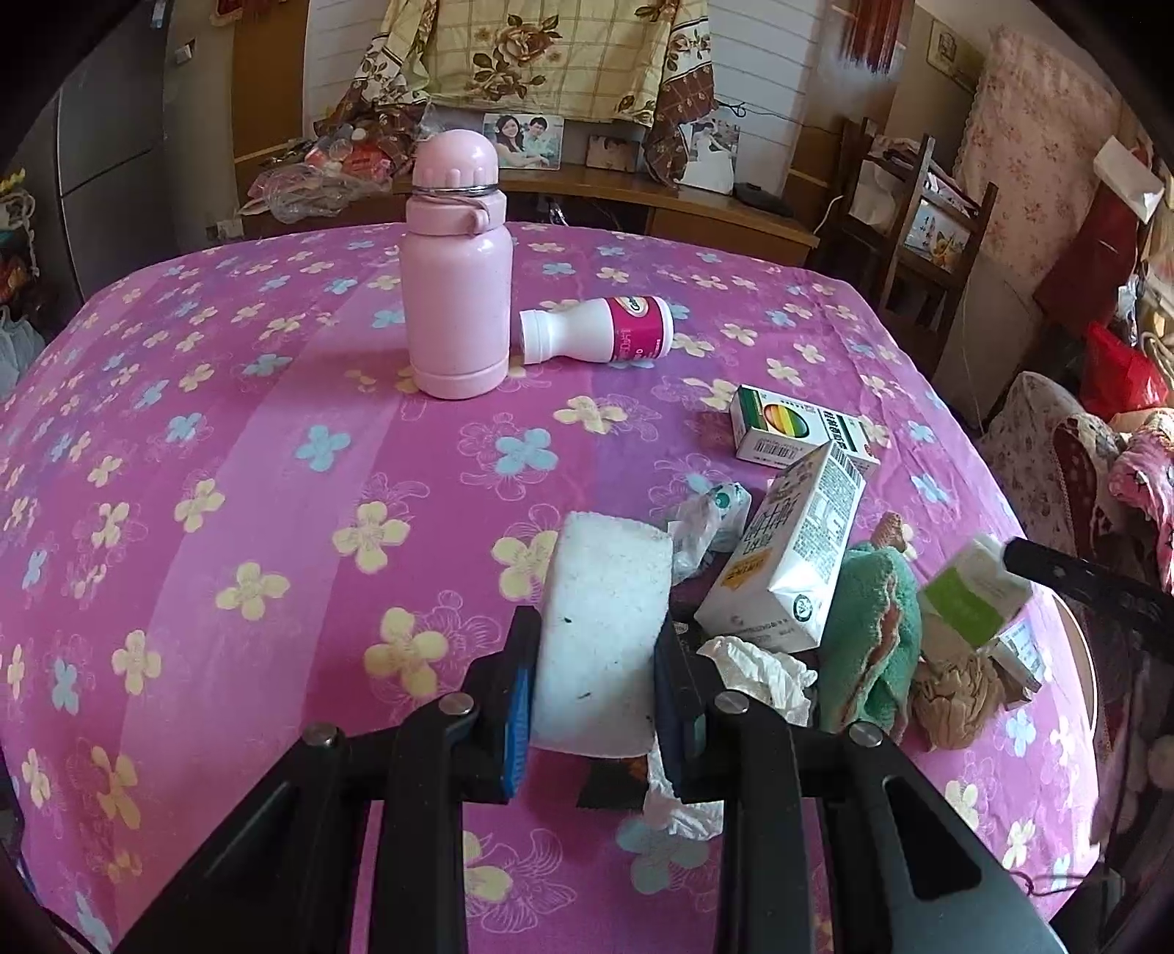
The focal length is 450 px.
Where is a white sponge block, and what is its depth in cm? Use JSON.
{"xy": [605, 597], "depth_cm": 10.2}
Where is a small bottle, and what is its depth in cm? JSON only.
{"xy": [633, 326], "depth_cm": 29.6}
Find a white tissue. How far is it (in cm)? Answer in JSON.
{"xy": [776, 680], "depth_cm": 14.4}
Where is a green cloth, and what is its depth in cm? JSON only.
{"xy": [866, 671], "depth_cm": 14.8}
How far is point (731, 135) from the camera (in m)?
1.101
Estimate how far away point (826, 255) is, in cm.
129.7
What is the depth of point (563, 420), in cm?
28.1
